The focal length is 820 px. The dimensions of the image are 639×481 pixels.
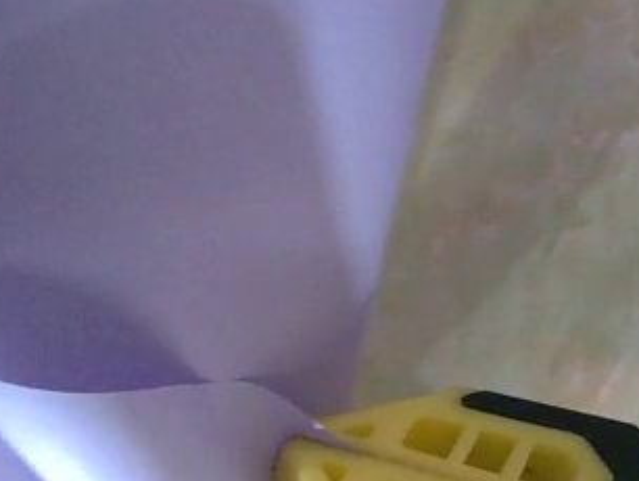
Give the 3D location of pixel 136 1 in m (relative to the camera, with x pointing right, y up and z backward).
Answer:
(-0.027, 0.035, -0.129)

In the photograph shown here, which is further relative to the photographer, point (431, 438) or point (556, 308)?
point (556, 308)

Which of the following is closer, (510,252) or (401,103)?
(401,103)

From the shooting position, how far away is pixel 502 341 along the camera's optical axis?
225 millimetres

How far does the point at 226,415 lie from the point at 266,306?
2.2 centimetres

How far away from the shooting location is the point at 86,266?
0.13m

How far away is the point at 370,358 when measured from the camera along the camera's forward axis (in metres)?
0.18

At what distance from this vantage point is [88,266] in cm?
13.2

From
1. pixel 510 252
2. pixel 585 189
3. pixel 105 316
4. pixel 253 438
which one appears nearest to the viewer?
pixel 105 316

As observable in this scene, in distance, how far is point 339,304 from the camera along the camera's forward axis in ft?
0.57

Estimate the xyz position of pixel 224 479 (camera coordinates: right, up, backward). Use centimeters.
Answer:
(-1.7, -4.3, -14.8)

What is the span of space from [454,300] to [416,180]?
3.7 centimetres

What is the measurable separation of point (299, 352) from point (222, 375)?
1.9cm

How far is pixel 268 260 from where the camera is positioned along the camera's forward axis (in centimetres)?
15.8

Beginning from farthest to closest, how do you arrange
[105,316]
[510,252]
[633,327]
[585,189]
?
[633,327], [585,189], [510,252], [105,316]

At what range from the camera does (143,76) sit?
0.13 metres

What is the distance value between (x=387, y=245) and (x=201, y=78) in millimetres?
60

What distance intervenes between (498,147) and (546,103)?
0.079 ft

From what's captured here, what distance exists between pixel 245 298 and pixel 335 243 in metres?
0.02

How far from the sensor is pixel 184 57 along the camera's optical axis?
0.14 m

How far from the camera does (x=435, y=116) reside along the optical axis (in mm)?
184

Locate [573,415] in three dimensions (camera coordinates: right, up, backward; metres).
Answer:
(0.050, -0.034, -0.155)

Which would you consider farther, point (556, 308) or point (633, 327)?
point (633, 327)
